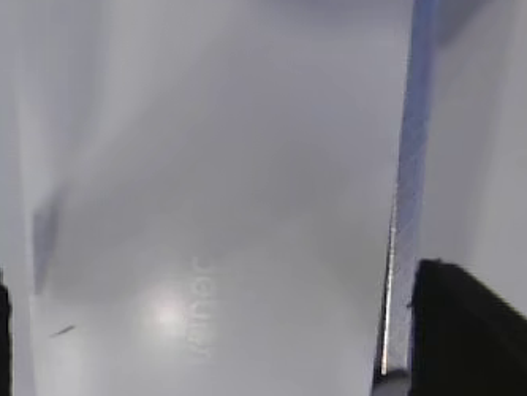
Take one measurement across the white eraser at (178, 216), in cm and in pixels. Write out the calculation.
Physical size ≈ 6.0 cm
Edge pixels: (28, 212), (389, 222)
Size in the image = √((389 − 28)² + (222 − 212)²) = 361 px
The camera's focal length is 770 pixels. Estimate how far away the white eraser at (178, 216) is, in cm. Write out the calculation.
Depth = focal length × physical size ÷ size in the image = 770 × 6.0 ÷ 361 = 12.8 cm
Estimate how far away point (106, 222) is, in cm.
13.0
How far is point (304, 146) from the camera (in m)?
0.125
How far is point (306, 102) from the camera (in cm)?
12.3
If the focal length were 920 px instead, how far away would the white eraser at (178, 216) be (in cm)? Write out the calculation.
Depth = focal length × physical size ÷ size in the image = 920 × 6.0 ÷ 361 = 15.3 cm
